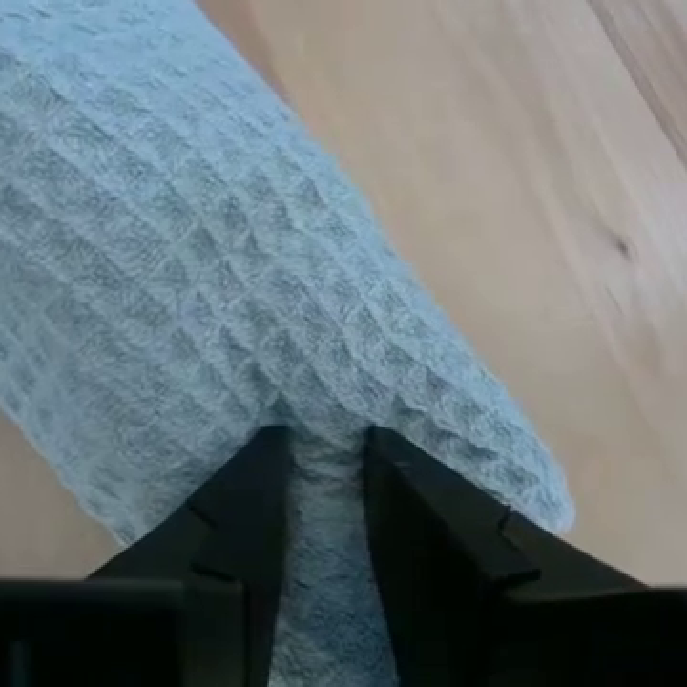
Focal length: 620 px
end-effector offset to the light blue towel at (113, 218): 1.3 in to the left / 1.6 in up / 0.0 in forward
